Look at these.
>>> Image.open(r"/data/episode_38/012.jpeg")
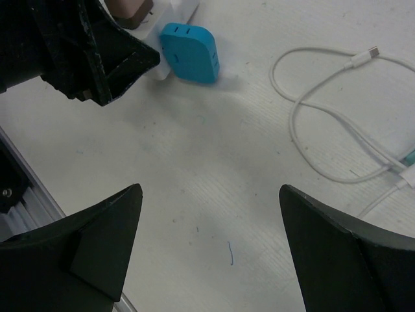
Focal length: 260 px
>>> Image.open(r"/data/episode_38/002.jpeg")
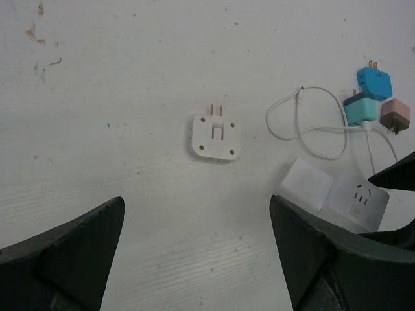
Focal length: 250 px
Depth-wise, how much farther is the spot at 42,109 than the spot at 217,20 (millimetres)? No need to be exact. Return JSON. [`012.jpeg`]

{"result_mm": 106}

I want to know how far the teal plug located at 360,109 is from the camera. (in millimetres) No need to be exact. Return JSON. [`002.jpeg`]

{"result_mm": 392}

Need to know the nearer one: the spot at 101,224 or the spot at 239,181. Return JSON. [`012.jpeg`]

{"result": "spot at 101,224"}

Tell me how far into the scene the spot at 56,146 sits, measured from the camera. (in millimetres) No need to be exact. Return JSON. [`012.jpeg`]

{"result_mm": 388}

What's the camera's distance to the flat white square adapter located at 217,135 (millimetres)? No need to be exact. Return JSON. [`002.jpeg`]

{"result_mm": 311}

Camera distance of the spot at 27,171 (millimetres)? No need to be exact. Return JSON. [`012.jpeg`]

{"result_mm": 406}

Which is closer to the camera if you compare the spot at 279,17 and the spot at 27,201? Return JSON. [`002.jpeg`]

{"result": "spot at 27,201"}

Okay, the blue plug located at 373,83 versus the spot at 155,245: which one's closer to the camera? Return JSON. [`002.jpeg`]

{"result": "spot at 155,245"}

